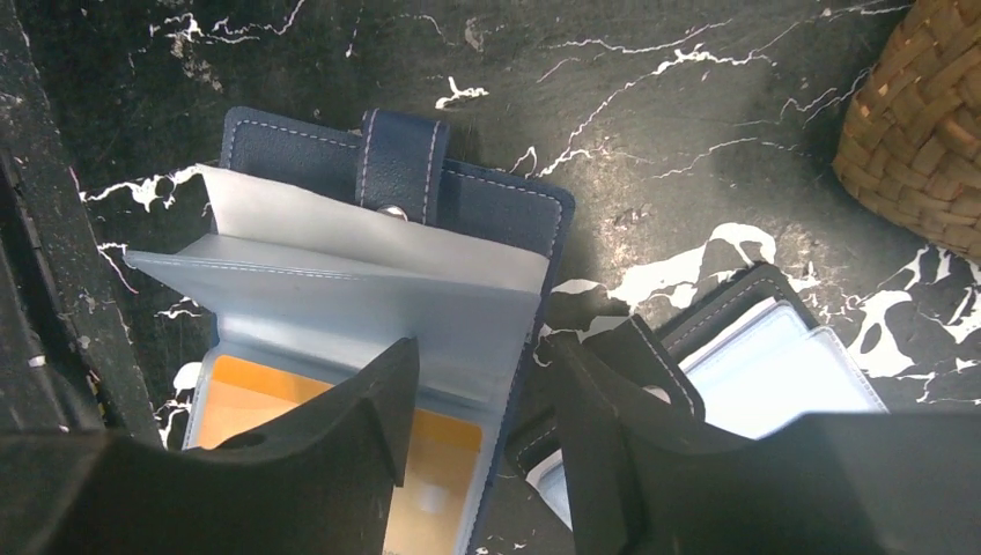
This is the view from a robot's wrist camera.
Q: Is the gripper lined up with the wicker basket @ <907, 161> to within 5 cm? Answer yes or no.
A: No.
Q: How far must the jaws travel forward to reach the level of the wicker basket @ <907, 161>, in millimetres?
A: 13 mm in the pointing direction.
